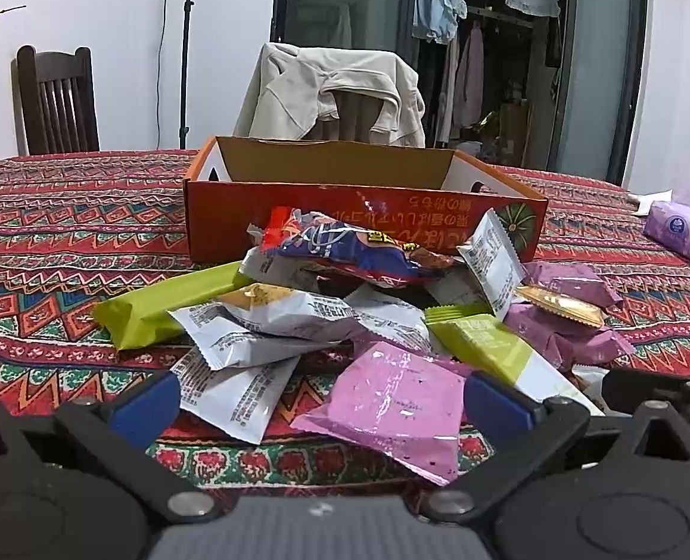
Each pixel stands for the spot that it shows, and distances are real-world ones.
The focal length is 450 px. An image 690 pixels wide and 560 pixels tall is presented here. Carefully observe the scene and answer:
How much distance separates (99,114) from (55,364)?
50.19 inches

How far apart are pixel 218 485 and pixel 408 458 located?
3.18 inches

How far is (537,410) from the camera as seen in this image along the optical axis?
9.8 cm

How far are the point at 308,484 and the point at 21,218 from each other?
44.2 cm

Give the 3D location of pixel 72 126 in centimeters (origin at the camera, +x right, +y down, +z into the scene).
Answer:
(-70.9, -39.8, 95.7)

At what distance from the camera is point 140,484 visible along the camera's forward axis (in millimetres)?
62

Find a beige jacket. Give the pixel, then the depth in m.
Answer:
(333, 98), 1.258 m

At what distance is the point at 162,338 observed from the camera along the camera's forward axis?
24.6 centimetres

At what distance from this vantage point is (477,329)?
0.26m

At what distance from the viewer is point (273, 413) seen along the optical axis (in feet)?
0.71

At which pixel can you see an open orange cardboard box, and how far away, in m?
[363,202], 0.352 m

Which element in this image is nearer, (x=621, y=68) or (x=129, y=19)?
(x=129, y=19)

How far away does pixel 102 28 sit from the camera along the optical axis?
3.524 ft

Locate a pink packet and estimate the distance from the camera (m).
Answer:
[395,413], 0.196 m

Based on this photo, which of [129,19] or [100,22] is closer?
[100,22]

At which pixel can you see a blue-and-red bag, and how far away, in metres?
(357,249), 0.274 metres

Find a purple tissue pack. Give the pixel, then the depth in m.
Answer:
(687, 232), 0.500 m

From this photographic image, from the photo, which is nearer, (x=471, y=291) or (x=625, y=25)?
(x=471, y=291)

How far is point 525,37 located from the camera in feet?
11.15

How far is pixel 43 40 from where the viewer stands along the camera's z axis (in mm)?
753

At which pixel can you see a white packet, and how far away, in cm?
(235, 392), 21.0 cm

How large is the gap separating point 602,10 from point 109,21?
264.2 cm

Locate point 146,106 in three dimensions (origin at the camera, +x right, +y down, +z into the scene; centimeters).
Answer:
(-78.7, -69.0, 155.5)
